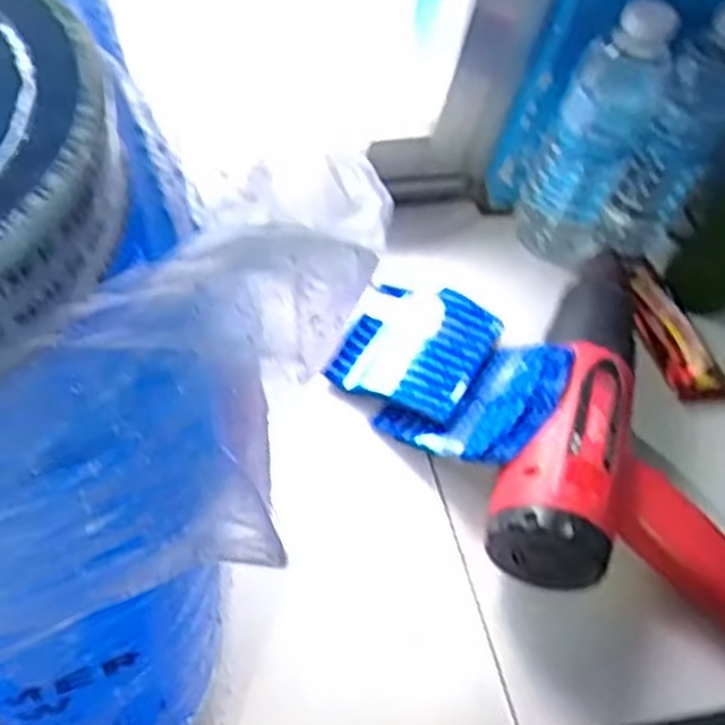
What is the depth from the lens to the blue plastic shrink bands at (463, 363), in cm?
63.1
